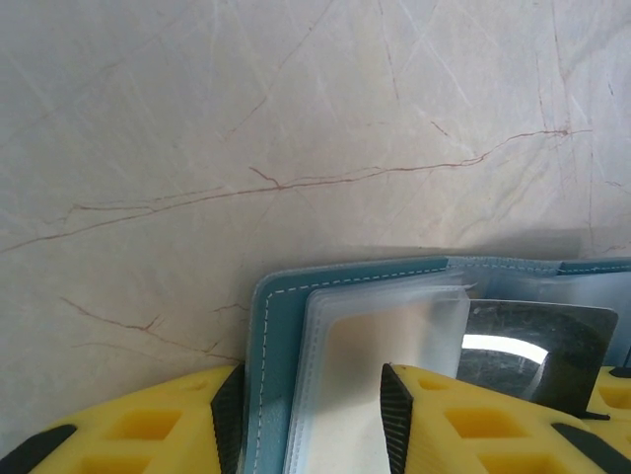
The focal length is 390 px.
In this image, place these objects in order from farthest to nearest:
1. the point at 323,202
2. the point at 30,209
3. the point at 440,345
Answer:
1. the point at 440,345
2. the point at 323,202
3. the point at 30,209

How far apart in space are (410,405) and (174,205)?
0.057 m

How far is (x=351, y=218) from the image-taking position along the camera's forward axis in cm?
9.3

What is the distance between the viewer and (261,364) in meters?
0.087

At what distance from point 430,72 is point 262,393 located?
0.084m

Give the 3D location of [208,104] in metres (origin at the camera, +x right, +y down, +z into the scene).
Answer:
(-0.019, -0.025, 0.071)

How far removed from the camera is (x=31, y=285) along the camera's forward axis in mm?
66

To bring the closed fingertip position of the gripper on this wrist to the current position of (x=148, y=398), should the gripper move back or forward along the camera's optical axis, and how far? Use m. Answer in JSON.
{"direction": "back", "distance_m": 0.022}

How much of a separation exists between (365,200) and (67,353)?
6.9 cm

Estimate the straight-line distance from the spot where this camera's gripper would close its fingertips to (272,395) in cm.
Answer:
1.0

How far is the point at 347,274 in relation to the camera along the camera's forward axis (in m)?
0.093

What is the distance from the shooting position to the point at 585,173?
0.429ft

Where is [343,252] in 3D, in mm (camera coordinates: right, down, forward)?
(8, 3, 94)

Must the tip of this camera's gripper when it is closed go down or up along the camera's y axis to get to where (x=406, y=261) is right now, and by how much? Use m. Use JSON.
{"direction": "up", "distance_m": 0.029}

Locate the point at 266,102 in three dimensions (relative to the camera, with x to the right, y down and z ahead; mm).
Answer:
(-8, -26, 75)

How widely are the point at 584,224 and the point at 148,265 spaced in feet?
0.483

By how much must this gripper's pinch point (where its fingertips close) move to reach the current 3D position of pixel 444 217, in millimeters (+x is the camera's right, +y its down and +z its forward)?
(36, -41, 14)

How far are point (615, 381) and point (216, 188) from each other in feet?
0.464

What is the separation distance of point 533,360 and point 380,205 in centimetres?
6.6

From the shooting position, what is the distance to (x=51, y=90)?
0.060 metres

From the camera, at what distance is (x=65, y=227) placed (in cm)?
6.6

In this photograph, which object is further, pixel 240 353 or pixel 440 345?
pixel 440 345

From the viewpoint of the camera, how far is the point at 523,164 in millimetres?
115

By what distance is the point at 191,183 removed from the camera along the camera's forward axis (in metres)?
0.074

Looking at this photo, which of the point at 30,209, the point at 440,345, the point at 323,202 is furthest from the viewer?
the point at 440,345

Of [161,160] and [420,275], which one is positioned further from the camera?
[420,275]

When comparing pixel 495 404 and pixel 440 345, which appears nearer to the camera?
pixel 495 404
